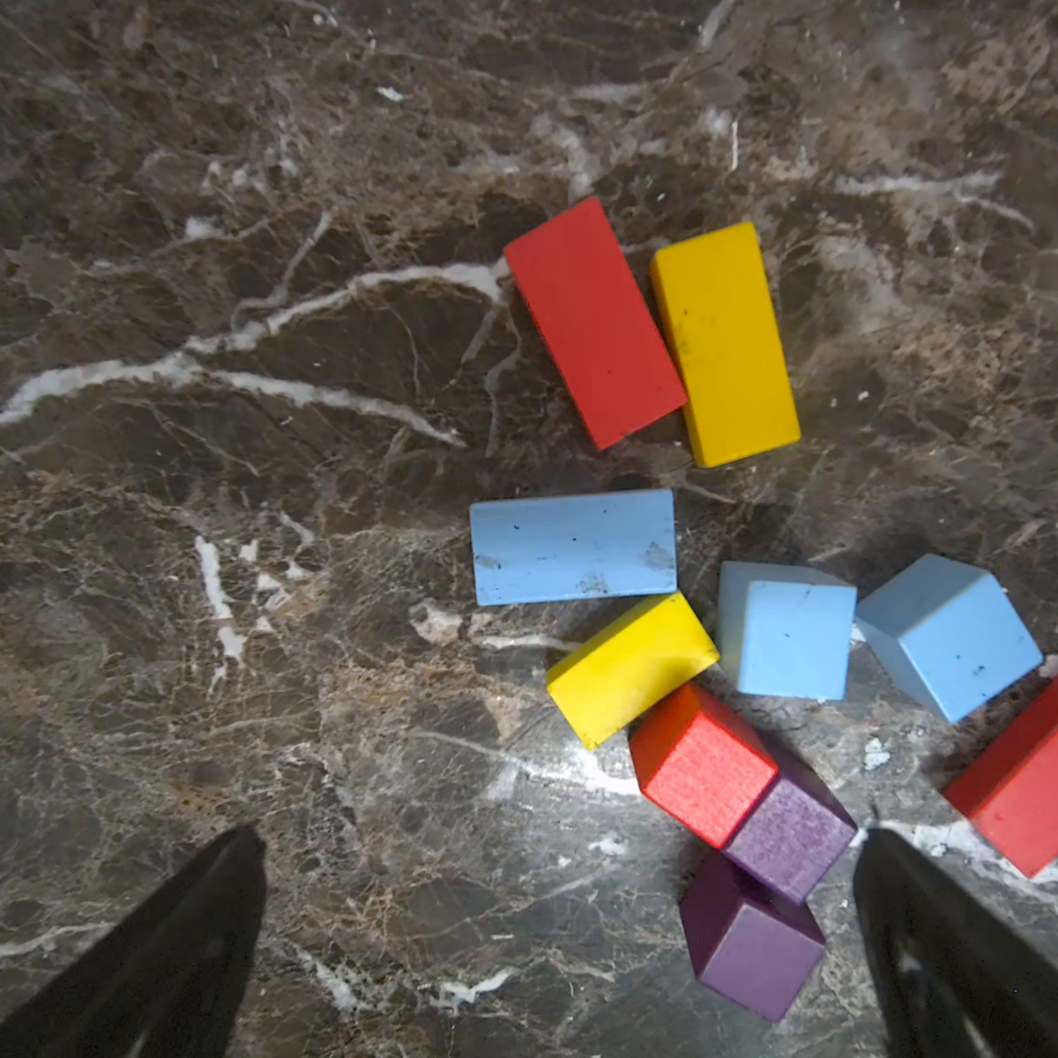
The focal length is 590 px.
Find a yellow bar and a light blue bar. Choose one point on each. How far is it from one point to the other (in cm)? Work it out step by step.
Yellow bar: at (708, 273), depth ≈ 16.6 cm
Light blue bar: at (555, 548), depth ≈ 17.4 cm
Difference across the image ≈ 8.4 cm
Depth difference = 17.4 - 16.6 = 0.8 cm
Total distance = sqrt(difference across the image^2 + depth difference^2) = sqrt(8.4^2 + 0.8^2) = 8.4 cm
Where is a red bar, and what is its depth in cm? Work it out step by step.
Pixel: (567, 262)
Edge pixels: (548, 347), (645, 300)
Size in the image = sqrt((645 - 548)^2 + (347 - 300)^2) = 108 px
Actual size ≈ 3.0 cm
Depth = focal length * actual size / size in the image = 590 * 3.0 / 108 = 16.4 cm
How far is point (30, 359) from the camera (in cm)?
18.6
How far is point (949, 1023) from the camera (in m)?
0.079
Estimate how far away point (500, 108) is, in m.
0.175
